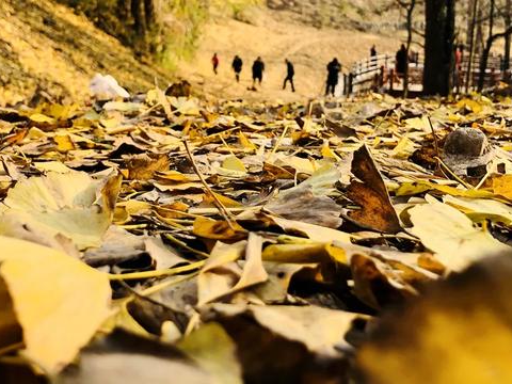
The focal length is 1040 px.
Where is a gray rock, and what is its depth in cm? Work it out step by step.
Location: (467, 152)
Endpoints: (454, 130), (481, 176)
Span in the image = sqrt((481 - 454)**2 + (176 - 130)**2) = 53 px
Actual span ~ 6.0 cm
Depth = focal length * actual span / span in the image = 1040 * 6.0 / 53 = 117.7 cm
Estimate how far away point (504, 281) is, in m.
1.00
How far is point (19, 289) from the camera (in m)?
1.02
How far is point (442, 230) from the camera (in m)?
1.07
